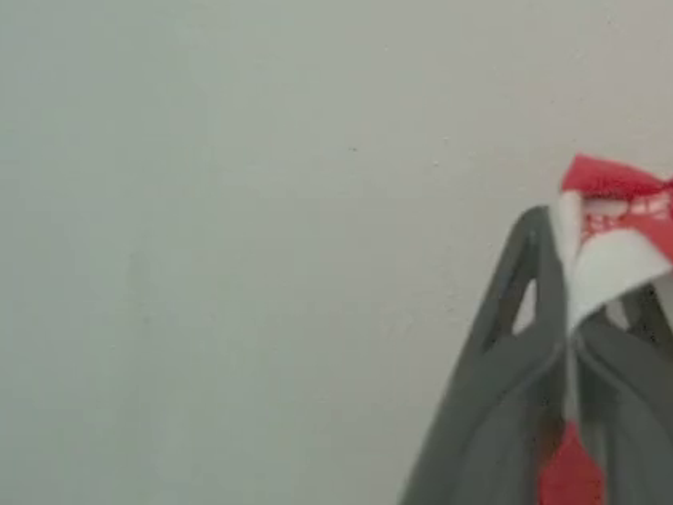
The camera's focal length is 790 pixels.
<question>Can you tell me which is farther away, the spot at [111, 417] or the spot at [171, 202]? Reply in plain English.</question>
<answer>The farther one is the spot at [111, 417].</answer>
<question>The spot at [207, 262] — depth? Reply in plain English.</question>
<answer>It's about 28.8 cm away.</answer>
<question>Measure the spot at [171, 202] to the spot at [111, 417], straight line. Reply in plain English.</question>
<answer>I'd say 9.4 cm.</answer>
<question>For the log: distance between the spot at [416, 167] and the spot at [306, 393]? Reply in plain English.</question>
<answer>Roughly 9.9 cm in a straight line.</answer>
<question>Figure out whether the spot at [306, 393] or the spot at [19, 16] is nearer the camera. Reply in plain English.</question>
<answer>The spot at [19, 16] is closest.</answer>
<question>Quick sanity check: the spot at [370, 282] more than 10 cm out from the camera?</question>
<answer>Yes.</answer>
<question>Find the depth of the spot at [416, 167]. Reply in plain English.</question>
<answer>The spot at [416, 167] sits about 25.4 cm away.</answer>
